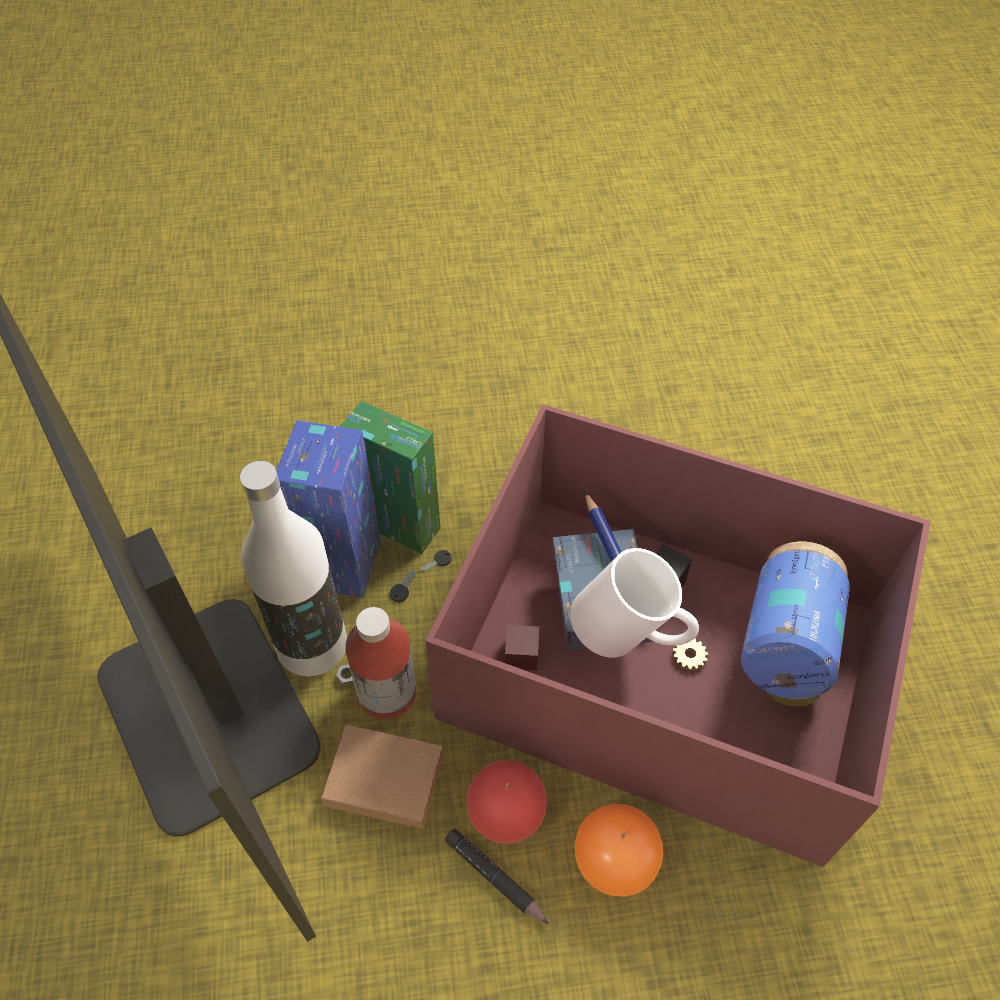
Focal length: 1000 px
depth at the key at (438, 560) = 1135 mm.
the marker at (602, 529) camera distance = 1041 mm.
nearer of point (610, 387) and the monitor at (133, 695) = The monitor at (133, 695).
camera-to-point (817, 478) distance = 1209 mm.
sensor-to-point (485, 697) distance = 936 mm.
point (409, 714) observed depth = 1030 mm.
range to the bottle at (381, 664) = 938 mm.
